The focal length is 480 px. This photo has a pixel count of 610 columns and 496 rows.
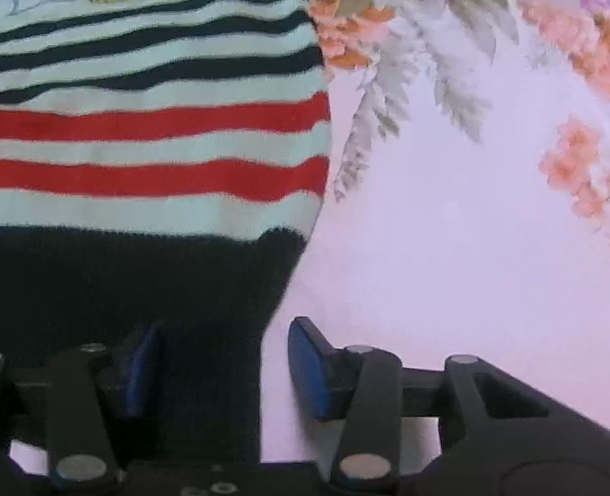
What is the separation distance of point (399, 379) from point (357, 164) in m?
0.119

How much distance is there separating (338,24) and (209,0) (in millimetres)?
78

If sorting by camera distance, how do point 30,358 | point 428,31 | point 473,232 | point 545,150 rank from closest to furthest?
point 30,358
point 473,232
point 545,150
point 428,31

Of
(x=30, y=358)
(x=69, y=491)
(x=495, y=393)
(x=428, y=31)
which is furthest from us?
(x=428, y=31)

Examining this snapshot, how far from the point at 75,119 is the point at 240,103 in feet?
0.268

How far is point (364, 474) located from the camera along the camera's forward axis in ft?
0.194

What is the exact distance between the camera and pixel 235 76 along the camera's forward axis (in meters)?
0.217

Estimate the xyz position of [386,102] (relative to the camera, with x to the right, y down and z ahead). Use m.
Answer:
(0.038, -0.065, 0.211)

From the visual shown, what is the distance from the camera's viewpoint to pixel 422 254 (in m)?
0.174

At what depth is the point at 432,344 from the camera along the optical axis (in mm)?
157

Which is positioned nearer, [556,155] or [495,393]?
[495,393]

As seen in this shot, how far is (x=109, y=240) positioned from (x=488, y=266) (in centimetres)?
14.3

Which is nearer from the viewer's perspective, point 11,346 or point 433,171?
point 11,346

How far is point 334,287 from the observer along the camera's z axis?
0.167 m

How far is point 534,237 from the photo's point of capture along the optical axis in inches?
7.04

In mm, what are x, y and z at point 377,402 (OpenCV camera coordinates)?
(13, 26, 80)

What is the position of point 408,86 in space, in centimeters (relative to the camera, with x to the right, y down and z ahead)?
(5.1, -7.5, 21.7)

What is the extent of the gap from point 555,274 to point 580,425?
0.390 feet

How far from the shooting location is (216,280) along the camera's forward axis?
0.536 ft

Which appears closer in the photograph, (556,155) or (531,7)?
(556,155)

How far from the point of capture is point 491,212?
18.4 centimetres

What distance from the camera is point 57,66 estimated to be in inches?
9.19
